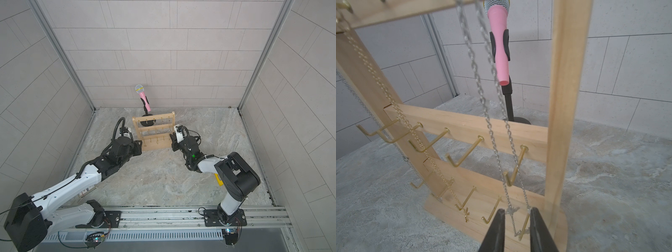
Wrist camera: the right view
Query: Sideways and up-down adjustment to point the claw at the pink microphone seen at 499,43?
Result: left: 3.5 cm; up: 11.0 cm
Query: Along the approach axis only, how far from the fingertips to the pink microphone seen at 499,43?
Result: 24.0 cm
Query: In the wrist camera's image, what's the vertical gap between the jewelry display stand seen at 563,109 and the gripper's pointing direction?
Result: up: 6.7 cm
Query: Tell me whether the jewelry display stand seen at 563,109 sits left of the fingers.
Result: no
